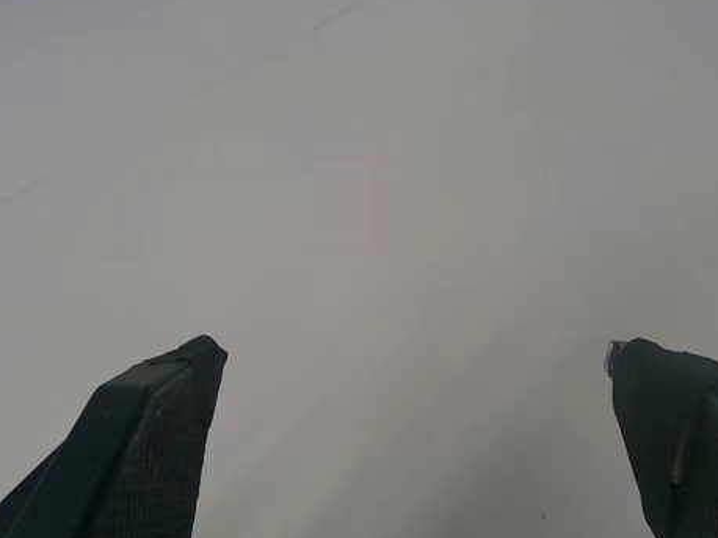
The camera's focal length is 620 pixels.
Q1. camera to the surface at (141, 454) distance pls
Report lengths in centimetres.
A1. about 6.8 centimetres

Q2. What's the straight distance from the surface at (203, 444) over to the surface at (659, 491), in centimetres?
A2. about 6.4 centimetres

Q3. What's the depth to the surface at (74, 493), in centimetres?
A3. about 6.0 centimetres

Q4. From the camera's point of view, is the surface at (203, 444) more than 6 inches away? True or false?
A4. false

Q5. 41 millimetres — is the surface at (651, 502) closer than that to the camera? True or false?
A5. false

